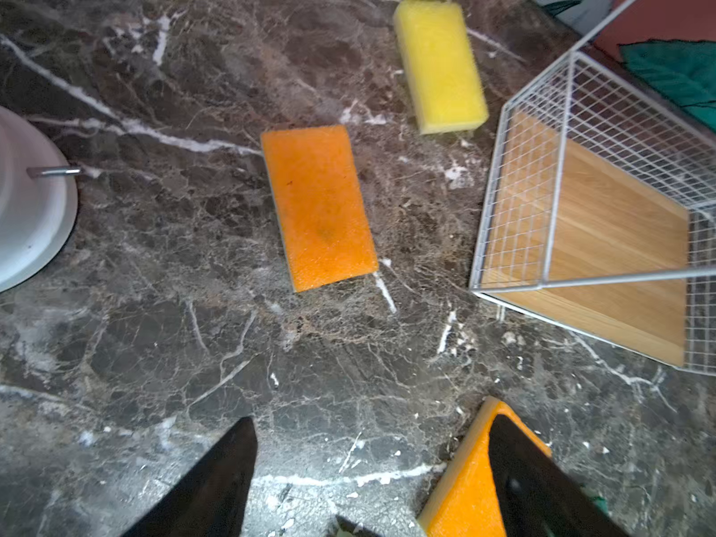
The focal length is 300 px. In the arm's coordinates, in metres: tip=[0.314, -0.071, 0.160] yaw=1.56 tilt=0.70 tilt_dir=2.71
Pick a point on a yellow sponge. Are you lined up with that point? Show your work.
Yellow sponge: at (446, 88)
Where the gripper would land if lowered vertically: (310, 360)
Gap right in the image ≈ 0.120 m
Gap up in the image ≈ 0.229 m
Image right, in the arm's axes = (cos(yaw), sin(yaw)) = (cos(1.56), sin(1.56)) = (0.011, 1.000)
Image up, in the arm's axes = (-sin(yaw), cos(yaw)) = (-1.000, 0.011)
Move = gap right × image right + gap up × image up = 0.120 × (0.011, 1.000) + 0.229 × (-1.000, 0.011) = (-0.228, 0.123) m
Goal = tip + move = (0.314, -0.071) + (-0.228, 0.123) = (0.086, 0.052) m
Distance to move = √((-0.228)² + 0.123²) = 0.259 m
Lined up (within 0.02 m)? 0.259 ≥ 0.02, so no
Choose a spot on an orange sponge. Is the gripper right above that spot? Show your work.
Orange sponge: at (330, 249)
Where the gripper would land if lowered vertically: (310, 360)
Gap right in the image ≈ 0.011 m
Gap up in the image ≈ 0.079 m
Image right, in the arm's axes = (cos(yaw), sin(yaw)) = (cos(1.56), sin(1.56)) = (0.011, 1.000)
Image up, in the arm's axes = (-sin(yaw), cos(yaw)) = (-1.000, 0.011)
Move = gap right × image right + gap up × image up = 0.011 × (0.011, 1.000) + 0.079 × (-1.000, 0.011) = (-0.079, 0.012) m
Goal = tip + move = (0.314, -0.071) + (-0.079, 0.012) = (0.235, -0.059) m
Distance to move = √((-0.079)² + 0.012²) = 0.080 m
Lined up (within 0.02 m)? 0.080 ≥ 0.02, so no
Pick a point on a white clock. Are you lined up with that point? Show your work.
White clock: at (13, 209)
Where the gripper would land if lowered vertically: (310, 360)
Gap right in the image ≈ -0.164 m
Gap up in the image ≈ 0.086 m
Image right, in the arm's axes = (cos(yaw), sin(yaw)) = (cos(1.56), sin(1.56)) = (0.011, 1.000)
Image up, in the arm's axes = (-sin(yaw), cos(yaw)) = (-1.000, 0.011)
Move = gap right × image right + gap up × image up = -0.164 × (0.011, 1.000) + 0.086 × (-1.000, 0.011) = (-0.088, -0.163) m
Goal = tip + move = (0.314, -0.071) + (-0.088, -0.163) = (0.226, -0.234) m
Distance to move = √((-0.088)² + (-0.163)²) = 0.185 m
Lined up (within 0.02 m)? 0.185 ≥ 0.02, so no
